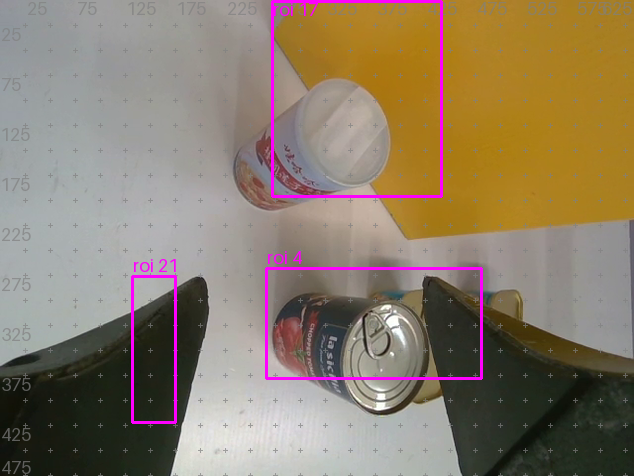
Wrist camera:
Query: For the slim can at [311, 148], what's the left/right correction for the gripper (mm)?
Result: Just about 2 millimetres left.
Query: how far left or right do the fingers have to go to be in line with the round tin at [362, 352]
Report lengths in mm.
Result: 29 millimetres right, roughly.
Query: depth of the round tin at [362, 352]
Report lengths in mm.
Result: Roughly 248 millimetres.
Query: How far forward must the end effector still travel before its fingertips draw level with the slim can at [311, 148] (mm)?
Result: Something like 98 millimetres.
